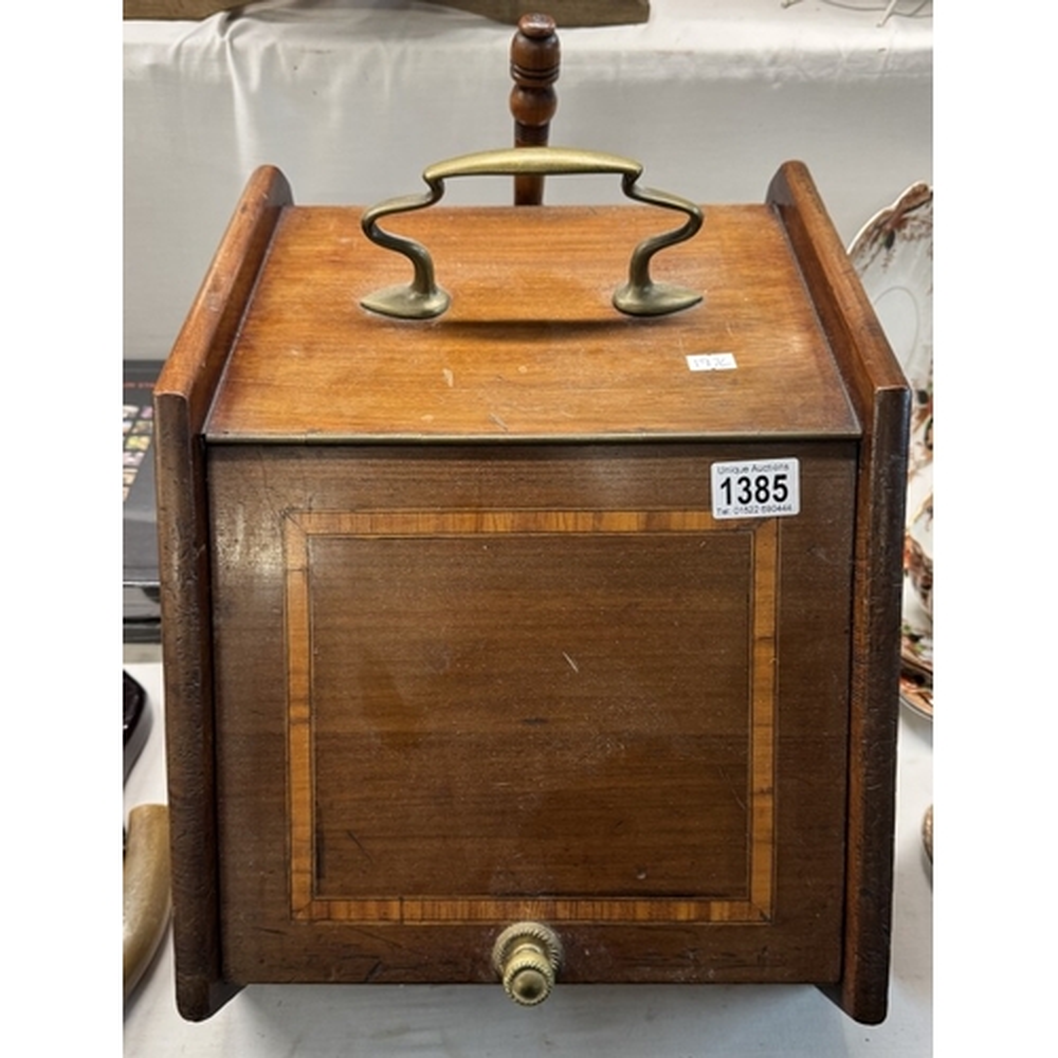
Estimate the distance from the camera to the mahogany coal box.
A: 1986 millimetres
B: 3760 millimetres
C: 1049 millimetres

C

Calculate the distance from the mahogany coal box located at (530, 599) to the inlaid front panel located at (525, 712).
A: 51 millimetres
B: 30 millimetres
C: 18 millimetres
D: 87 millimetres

A

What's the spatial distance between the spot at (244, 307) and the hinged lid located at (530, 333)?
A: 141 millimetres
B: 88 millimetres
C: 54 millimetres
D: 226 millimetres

A

